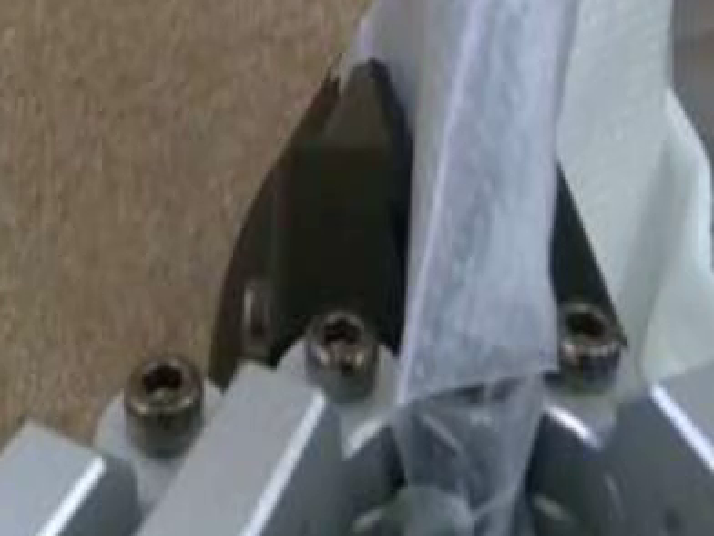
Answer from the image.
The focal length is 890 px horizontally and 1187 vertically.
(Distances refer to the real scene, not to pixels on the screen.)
### distance from pixel (210, 75) to pixel (46, 77)?
About 70 mm

### Pixel (159, 50) is how far from pixel (46, 398)?
About 122 mm

### Guess how far pixel (46, 77) is from the lens.
About 368 mm

### I'd like to know the distance between pixel (8, 48) and pixel (30, 172).
About 44 mm

### Is pixel (210, 75) more distant from the camera than 800 mm?
No

### Checking: how far is pixel (30, 172) from my camera right now?
About 358 mm

